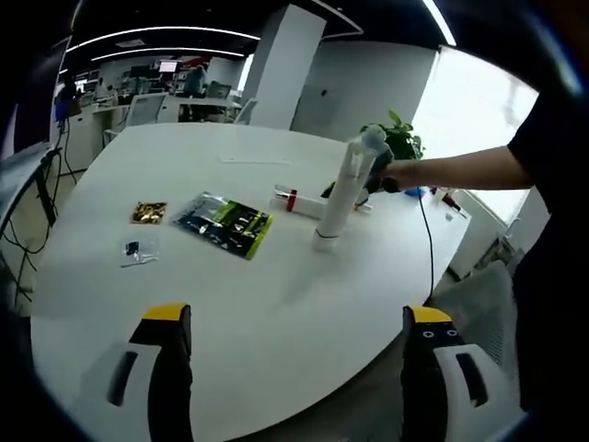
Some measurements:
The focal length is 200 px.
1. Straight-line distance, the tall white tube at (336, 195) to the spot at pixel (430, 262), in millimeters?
around 351 millimeters
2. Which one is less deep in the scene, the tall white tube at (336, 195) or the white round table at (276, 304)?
the white round table
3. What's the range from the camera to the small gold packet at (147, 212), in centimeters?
around 27.4 centimeters
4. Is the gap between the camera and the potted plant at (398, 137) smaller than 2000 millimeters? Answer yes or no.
yes
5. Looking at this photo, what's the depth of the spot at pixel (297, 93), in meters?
around 2.666 meters
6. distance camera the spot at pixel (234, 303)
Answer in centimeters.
around 21.3 centimeters
